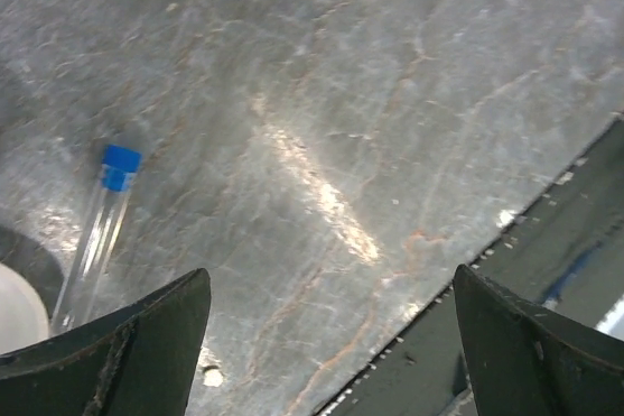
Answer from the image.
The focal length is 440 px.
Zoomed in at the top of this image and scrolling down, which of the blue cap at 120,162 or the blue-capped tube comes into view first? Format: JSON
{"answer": "the blue cap"}
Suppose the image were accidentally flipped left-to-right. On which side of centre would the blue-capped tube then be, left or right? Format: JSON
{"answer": "right"}
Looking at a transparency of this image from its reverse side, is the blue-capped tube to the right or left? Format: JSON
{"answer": "right"}
